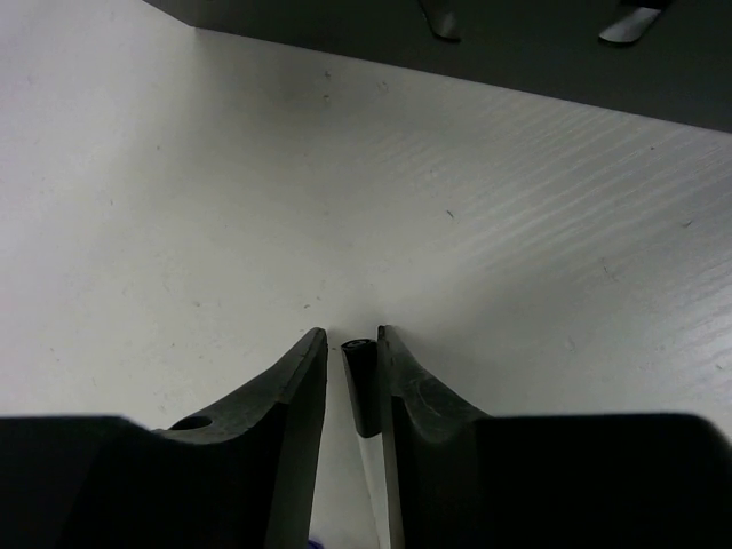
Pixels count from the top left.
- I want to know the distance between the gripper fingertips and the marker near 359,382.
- The marker near 359,382 is 17 millimetres away.
